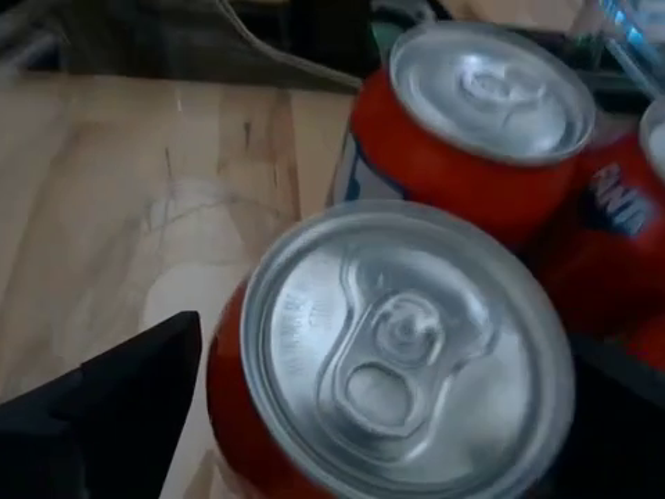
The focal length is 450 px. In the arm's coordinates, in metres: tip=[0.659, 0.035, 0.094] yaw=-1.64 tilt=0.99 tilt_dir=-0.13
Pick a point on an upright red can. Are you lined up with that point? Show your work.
Upright red can: pixel (396, 345)
Going straight down, the gripper lands at: (342, 330)
Offset right in the picture: about 0.002 m
Offset up in the picture: about -0.019 m
Picture right, in the arm's axes = (cos(yaw), sin(yaw)) = (cos(-1.64), sin(-1.64)) = (-0.069, -0.998)
Picture up, in the arm's axes = (-sin(yaw), cos(yaw)) = (0.998, -0.069)
Move = offset right * picture right + offset up * picture up = 0.002 * (-0.069, -0.998) + (-0.019) * (0.998, -0.069) = (-0.019, -0.001) m
New position = tip + move = (0.659, 0.035) + (-0.019, -0.001) = (0.640, 0.034) m
Length of the move = sqrt((-0.019)^2 + (-0.001)^2) = 0.019 m
Lined up (within 0.02 m)? 0.019 < 0.02, so yes
